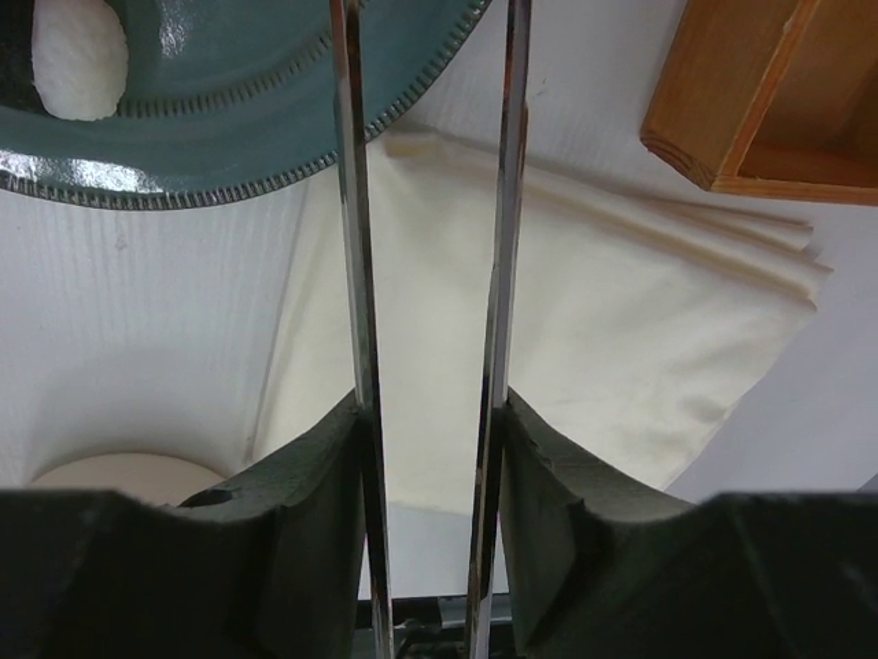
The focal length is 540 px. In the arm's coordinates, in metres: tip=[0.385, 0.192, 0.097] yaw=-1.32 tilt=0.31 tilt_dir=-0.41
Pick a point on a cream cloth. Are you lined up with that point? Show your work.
Cream cloth: at (656, 308)
Spot straight below the gripper: (398, 272)
Offset right in the image ≈ 0.109 m
Offset up in the image ≈ -0.026 m
Image right, in the arm's axes = (cos(yaw), sin(yaw)) = (cos(-1.32), sin(-1.32)) = (0.248, -0.969)
Image up, in the arm's axes = (-sin(yaw), cos(yaw)) = (0.969, 0.248)
Move = offset right · image right + offset up · image up = 0.109 · (0.248, -0.969) + (-0.026) · (0.969, 0.248) = (0.002, -0.112) m
Target = tip + move = (0.385, 0.192) + (0.002, -0.112) = (0.387, 0.080) m
Distance to move = √(0.002² + (-0.112)²) = 0.112 m
Lined up (within 0.02 m)? 0.112 ≥ 0.02, so no
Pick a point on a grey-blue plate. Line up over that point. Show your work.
Grey-blue plate: at (224, 117)
Spot straight below the gripper: (398, 272)
Offset right in the image ≈ -0.050 m
Offset up in the image ≈ 0.058 m
Image right, in the arm's axes = (cos(yaw), sin(yaw)) = (cos(-1.32), sin(-1.32)) = (0.248, -0.969)
Image up, in the arm's axes = (-sin(yaw), cos(yaw)) = (0.969, 0.248)
Move = offset right · image right + offset up · image up = -0.050 · (0.248, -0.969) + 0.058 · (0.969, 0.248) = (0.044, 0.063) m
Target = tip + move = (0.385, 0.192) + (0.044, 0.063) = (0.429, 0.255) m
Distance to move = √(0.044² + 0.063²) = 0.077 m
Lined up before the move (within 0.02 m)? 0.077 ≥ 0.02, so no
